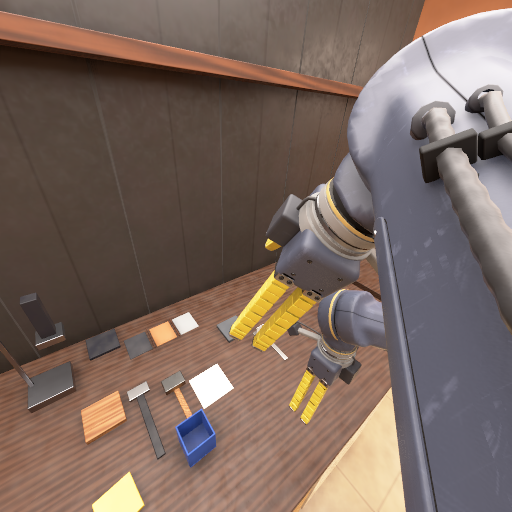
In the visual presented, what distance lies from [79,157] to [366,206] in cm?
75.6

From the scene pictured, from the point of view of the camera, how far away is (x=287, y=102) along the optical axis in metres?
0.946

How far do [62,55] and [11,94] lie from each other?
14.0cm

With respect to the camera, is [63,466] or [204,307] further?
[204,307]

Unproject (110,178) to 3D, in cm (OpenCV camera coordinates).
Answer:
(-42.8, -22.8, 69.0)

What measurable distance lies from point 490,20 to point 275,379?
811 mm

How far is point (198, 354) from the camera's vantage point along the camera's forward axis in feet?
2.633

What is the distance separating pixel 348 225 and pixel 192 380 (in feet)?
2.422

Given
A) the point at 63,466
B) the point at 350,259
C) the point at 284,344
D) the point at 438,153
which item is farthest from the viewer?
the point at 284,344

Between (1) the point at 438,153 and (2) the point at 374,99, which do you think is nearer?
(1) the point at 438,153

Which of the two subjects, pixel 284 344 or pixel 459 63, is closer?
pixel 459 63

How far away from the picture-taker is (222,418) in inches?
25.27

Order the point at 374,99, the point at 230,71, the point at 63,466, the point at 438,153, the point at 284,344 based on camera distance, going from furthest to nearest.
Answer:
the point at 284,344 > the point at 230,71 > the point at 63,466 > the point at 374,99 > the point at 438,153

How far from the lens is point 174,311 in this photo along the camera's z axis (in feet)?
3.156

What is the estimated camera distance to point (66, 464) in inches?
21.33

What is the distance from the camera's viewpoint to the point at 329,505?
115.0 centimetres

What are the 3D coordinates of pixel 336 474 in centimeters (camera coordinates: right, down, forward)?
(42.9, 116.6, 125.1)

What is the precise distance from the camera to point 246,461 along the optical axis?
56.7 cm

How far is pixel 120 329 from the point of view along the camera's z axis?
0.870m

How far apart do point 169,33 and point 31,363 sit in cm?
105.3

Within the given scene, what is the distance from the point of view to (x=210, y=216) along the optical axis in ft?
3.163

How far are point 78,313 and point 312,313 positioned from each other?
2.875ft

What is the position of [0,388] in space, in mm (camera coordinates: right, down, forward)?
(-731, 379, 671)
